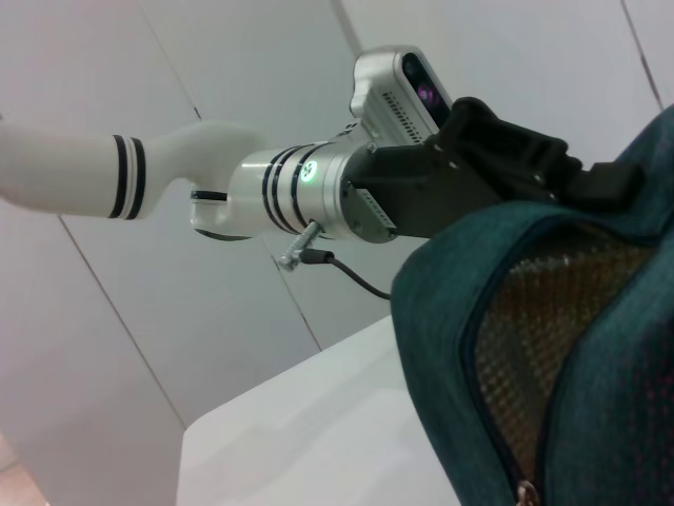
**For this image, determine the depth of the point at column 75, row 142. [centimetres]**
around 45.1 centimetres

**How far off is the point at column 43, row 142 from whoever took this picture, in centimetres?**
around 44.0 centimetres

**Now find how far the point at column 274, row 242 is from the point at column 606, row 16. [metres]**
around 0.884 metres

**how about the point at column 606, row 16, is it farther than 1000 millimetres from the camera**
nope

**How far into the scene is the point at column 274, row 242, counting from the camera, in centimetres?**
around 137.6 centimetres

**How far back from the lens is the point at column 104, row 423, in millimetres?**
around 1443 millimetres

